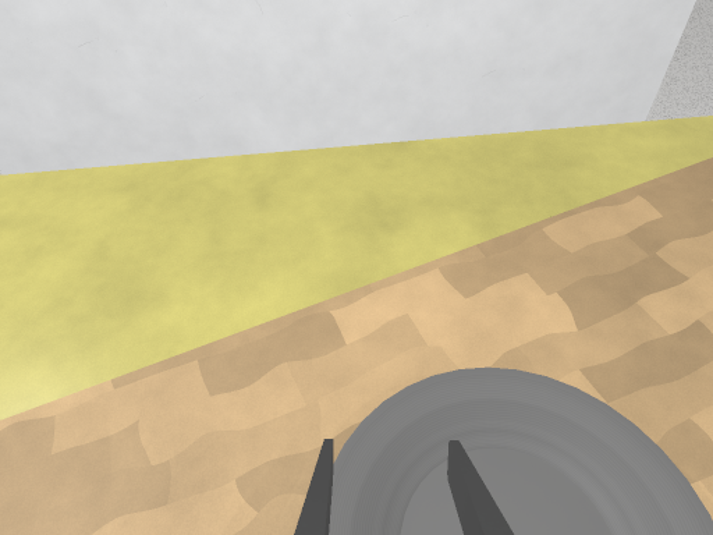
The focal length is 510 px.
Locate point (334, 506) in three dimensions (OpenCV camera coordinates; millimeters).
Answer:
(-9, 96, 205)

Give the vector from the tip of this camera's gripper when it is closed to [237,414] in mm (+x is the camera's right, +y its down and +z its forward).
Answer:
(-67, 23, 118)

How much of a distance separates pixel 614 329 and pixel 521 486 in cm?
10.5

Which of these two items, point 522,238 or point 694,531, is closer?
point 694,531

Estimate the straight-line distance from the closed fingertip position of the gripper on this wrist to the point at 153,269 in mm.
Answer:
236

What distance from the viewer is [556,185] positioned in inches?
13.85

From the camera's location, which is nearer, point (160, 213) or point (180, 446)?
point (180, 446)

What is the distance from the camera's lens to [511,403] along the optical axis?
23.3 centimetres

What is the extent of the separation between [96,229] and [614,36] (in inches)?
22.37

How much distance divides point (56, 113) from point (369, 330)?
528 millimetres

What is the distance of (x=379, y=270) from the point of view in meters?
0.310

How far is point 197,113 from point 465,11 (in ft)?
1.070

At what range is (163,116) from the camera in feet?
2.009

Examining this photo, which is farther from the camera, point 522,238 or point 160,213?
point 160,213

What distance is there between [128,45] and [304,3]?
194mm

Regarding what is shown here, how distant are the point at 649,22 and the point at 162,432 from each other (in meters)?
0.631

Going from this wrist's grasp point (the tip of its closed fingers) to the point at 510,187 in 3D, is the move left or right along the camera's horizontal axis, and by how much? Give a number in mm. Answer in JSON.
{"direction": "right", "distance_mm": 97}

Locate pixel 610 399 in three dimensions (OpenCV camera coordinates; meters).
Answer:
(0.122, 0.063, 0.245)

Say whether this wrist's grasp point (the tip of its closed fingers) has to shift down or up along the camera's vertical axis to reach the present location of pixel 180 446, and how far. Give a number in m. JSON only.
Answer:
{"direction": "down", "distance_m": 0.035}

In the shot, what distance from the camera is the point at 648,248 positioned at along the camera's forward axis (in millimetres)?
307

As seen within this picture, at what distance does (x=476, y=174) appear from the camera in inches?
14.33

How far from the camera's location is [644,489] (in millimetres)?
206

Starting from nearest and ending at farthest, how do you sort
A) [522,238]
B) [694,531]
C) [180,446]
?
[694,531], [180,446], [522,238]

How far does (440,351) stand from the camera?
10.54 inches

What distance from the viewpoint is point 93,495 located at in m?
0.229

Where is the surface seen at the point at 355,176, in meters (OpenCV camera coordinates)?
(-0.001, -0.066, 0.370)

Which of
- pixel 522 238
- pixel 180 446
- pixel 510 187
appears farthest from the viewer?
pixel 510 187
